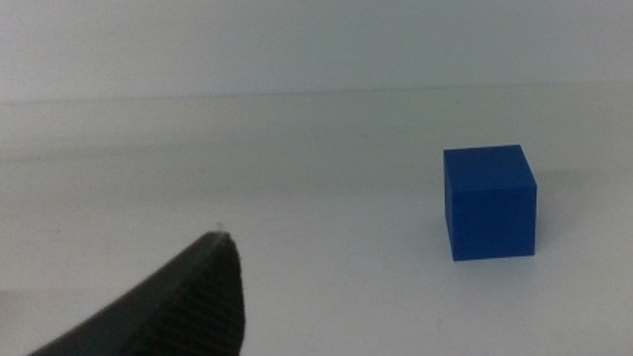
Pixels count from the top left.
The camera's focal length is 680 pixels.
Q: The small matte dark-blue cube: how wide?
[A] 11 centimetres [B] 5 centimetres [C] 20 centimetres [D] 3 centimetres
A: [B]
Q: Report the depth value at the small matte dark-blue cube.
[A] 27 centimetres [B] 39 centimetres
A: [B]
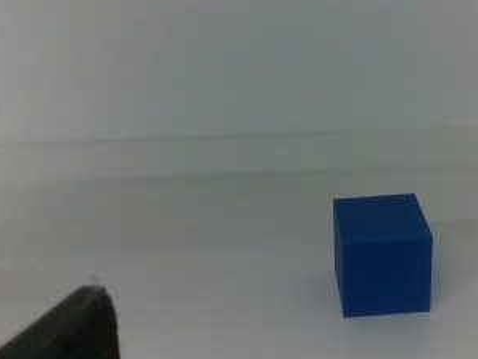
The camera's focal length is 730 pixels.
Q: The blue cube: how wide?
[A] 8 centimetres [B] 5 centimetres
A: [B]
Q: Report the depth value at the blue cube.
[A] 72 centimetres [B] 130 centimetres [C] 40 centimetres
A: [C]
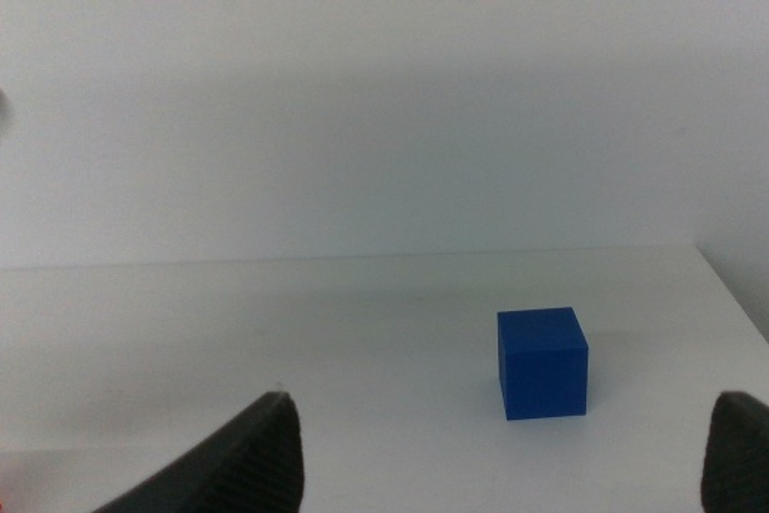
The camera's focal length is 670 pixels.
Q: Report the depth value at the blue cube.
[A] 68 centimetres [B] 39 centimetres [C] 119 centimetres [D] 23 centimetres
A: [B]
